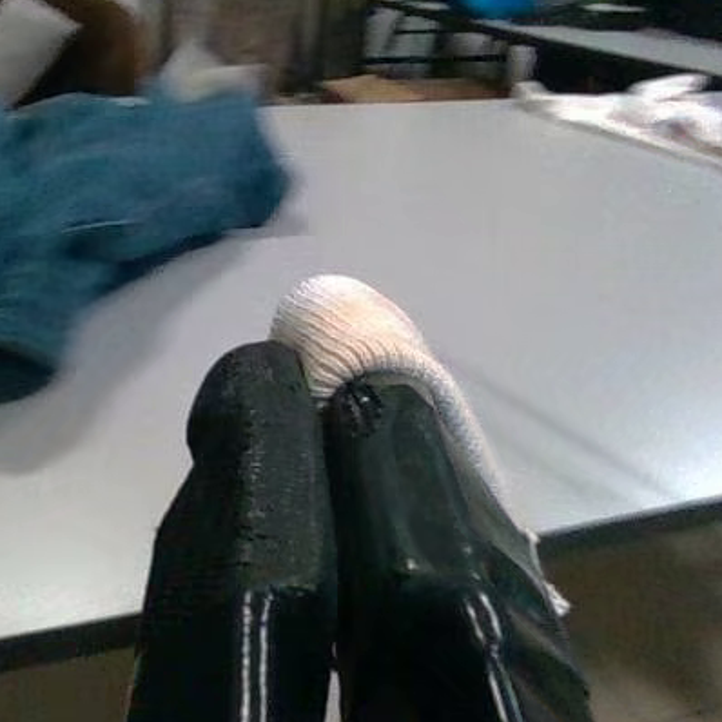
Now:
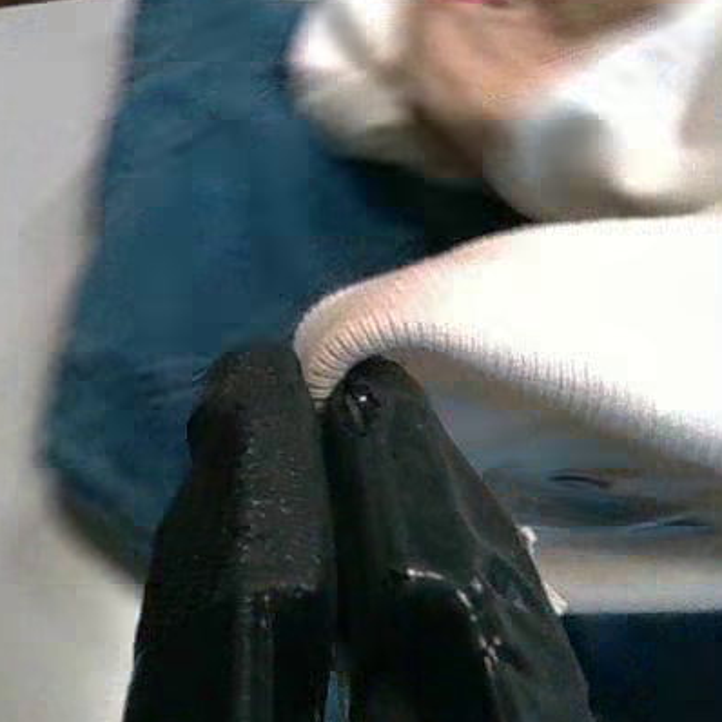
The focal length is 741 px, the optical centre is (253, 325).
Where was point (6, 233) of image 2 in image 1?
out of view
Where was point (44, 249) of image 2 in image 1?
out of view
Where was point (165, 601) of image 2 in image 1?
on the gripper
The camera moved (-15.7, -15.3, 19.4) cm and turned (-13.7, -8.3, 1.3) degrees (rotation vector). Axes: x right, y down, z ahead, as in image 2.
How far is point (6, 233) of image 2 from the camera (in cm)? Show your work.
Same point in image 1: out of view, so can't triangulate
Depth by eye ≈ 31.4 cm
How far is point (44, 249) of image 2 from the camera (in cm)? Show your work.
Same point in image 1: out of view, so can't triangulate
Depth by eye ≈ 30.2 cm
